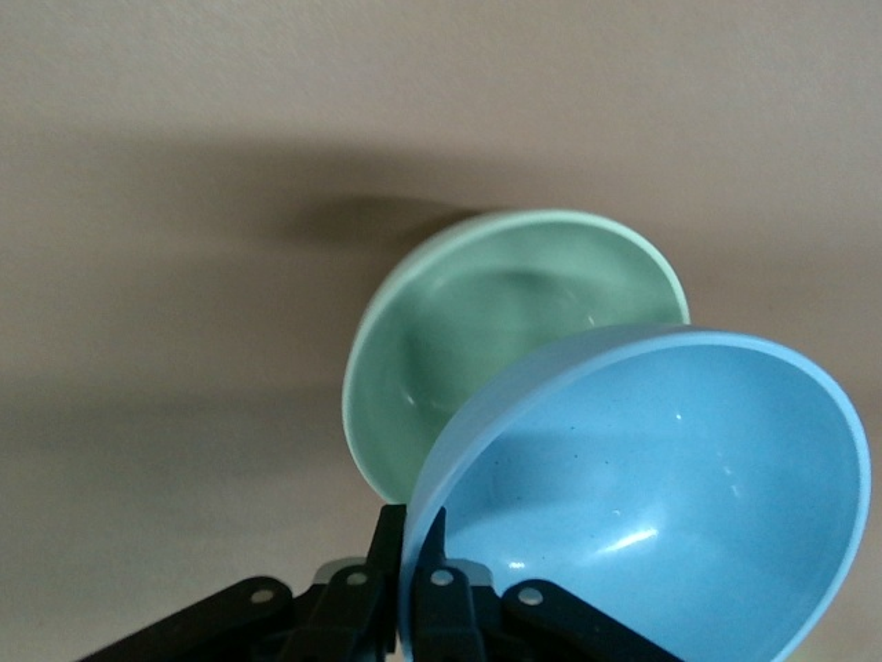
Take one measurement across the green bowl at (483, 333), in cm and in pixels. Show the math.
Physical size ~ 13.1 cm
Opposite edges: (344, 417), (635, 233)
Apparent size = sqrt((635 - 344)**2 + (417 - 233)**2) = 344 px
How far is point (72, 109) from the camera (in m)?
0.167
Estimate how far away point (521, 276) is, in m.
0.224
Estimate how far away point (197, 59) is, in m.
0.170
